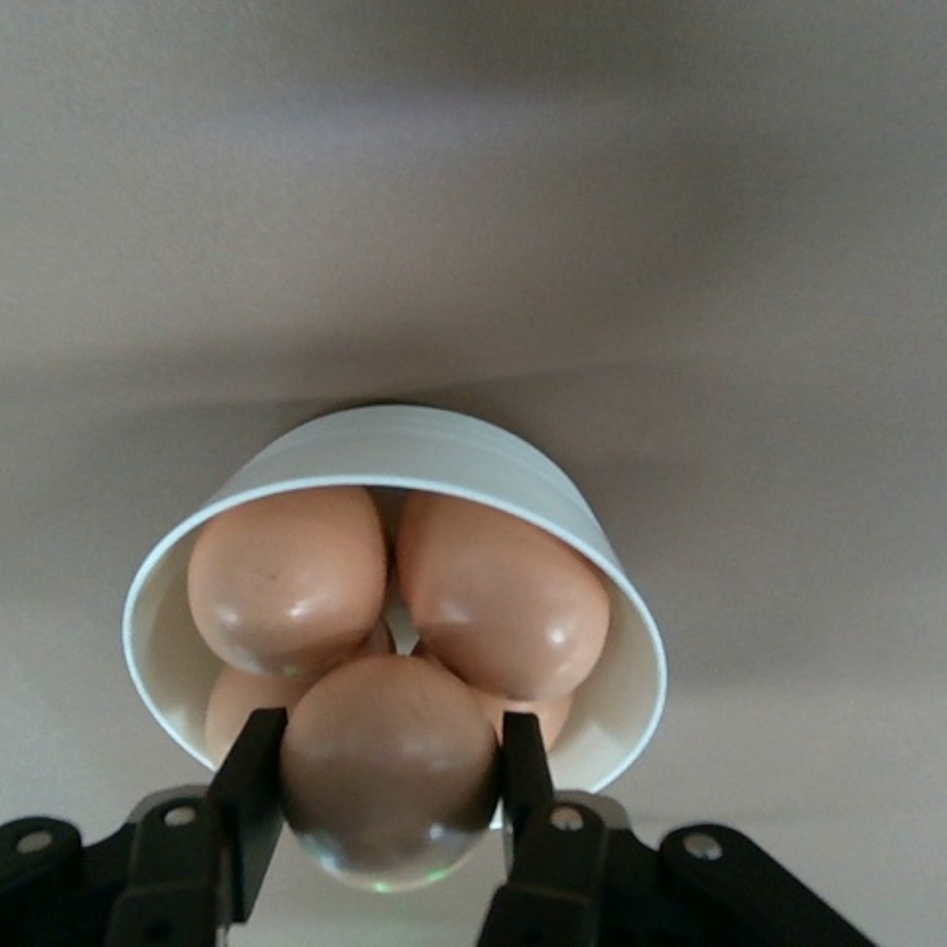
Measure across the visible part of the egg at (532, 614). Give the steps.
True size ≈ 4.4 cm
Endpoints: (399, 570), (605, 638)
Size in pixels = sqrt((605 - 399)^2 + (638 - 570)^2) = 217 px
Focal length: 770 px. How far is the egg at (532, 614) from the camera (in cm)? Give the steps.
Depth = focal length * true size / size in pixels = 770 * 4.4 / 217 = 15.6 cm
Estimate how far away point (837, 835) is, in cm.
28.0
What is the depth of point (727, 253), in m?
0.154
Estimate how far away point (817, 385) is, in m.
0.171
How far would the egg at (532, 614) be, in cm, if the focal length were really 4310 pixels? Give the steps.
Depth = focal length * true size / size in pixels = 4310 * 4.4 / 217 = 87.4 cm
